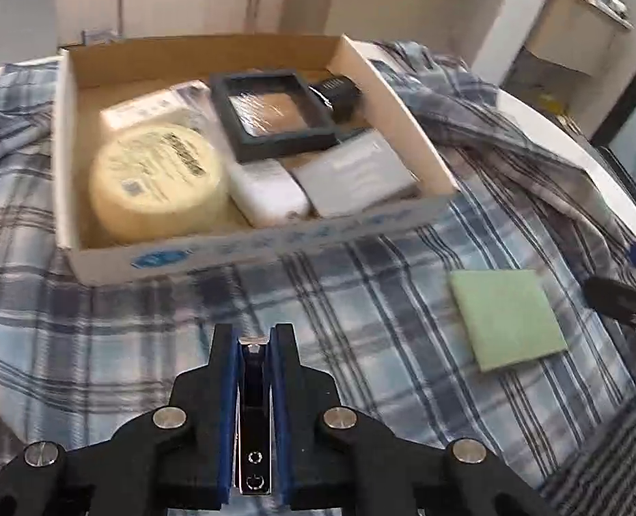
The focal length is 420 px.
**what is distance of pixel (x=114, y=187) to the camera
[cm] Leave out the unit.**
18

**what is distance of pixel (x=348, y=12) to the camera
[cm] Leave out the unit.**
119

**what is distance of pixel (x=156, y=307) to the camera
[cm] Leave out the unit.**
21

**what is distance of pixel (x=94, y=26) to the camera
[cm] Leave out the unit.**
132

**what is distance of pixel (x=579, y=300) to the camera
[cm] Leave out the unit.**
30

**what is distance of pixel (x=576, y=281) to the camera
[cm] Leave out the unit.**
32

